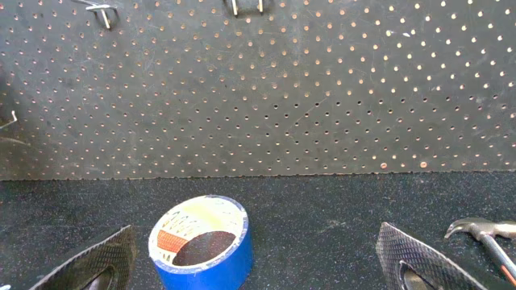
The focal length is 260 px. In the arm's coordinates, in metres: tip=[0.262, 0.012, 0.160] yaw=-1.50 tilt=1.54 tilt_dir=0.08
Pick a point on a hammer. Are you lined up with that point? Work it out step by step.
Hammer: at (484, 229)
Where the gripper would land if lowered straight down: below the image
Offset right in the image ≈ 0.204 m
Offset up in the image ≈ 0.111 m
Image right, in the arm's axes = (cos(yaw), sin(yaw)) = (cos(-1.50), sin(-1.50)) = (0.071, -0.997)
Image up, in the arm's axes = (-sin(yaw), cos(yaw)) = (0.997, 0.071)
Move = offset right × image right + offset up × image up = 0.204 × (0.071, -0.997) + 0.111 × (0.997, 0.071) = (0.125, -0.196) m
New position = tip + move = (0.262, 0.012) + (0.125, -0.196) = (0.387, -0.184) m
Distance to move = √(0.125² + (-0.196)²) = 0.232 m
Lined up (within 0.02 m)? 0.232 ≥ 0.02, so no
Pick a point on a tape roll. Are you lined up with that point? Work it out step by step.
Tape roll: at (199, 238)
Where the gripper would land if lowered straight down: below the image
Offset right in the image ≈ -0.078 m
Offset up in the image ≈ 0.128 m
Image right, in the arm's axes = (cos(yaw), sin(yaw)) = (cos(-1.50), sin(-1.50)) = (0.071, -0.997)
Image up, in the arm's axes = (-sin(yaw), cos(yaw)) = (0.997, 0.071)
Move = offset right × image right + offset up × image up = -0.078 × (0.071, -0.997) + 0.128 × (0.997, 0.071) = (0.122, 0.087) m
New position = tip + move = (0.262, 0.012) + (0.122, 0.087) = (0.384, 0.099) m
Distance to move = √(0.122² + 0.087²) = 0.150 m
Lined up (within 0.02 m)? 0.150 ≥ 0.02, so no
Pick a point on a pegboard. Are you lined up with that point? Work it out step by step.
Pegboard: at (321, 87)
Where the gripper would land if lowered straight down: below the image
Offset right in the image ≈ 0.069 m
Offset up in the image ≈ 0.238 m
Image right, in the arm's axes = (cos(yaw), sin(yaw)) = (cos(-1.50), sin(-1.50)) = (0.071, -0.997)
Image up, in the arm's axes = (-sin(yaw), cos(yaw)) = (0.997, 0.071)
Move = offset right × image right + offset up × image up = 0.069 × (0.071, -0.997) + 0.238 × (0.997, 0.071) = (0.242, -0.052) m
New position = tip + move = (0.262, 0.012) + (0.242, -0.052) = (0.504, -0.040) m
Distance to move = √(0.242² + (-0.052)²) = 0.248 m
Lined up (within 0.02 m)? 0.248 ≥ 0.02, so no
